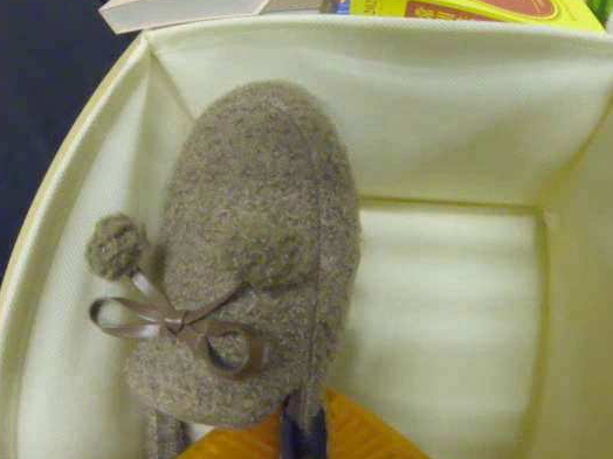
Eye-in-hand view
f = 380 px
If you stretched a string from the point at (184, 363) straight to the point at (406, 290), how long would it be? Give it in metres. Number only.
0.128
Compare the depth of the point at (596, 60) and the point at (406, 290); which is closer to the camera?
point at (596, 60)
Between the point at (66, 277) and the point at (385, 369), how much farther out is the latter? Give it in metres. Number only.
0.073
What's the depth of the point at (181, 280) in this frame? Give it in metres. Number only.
0.119
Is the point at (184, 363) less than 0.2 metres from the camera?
Yes
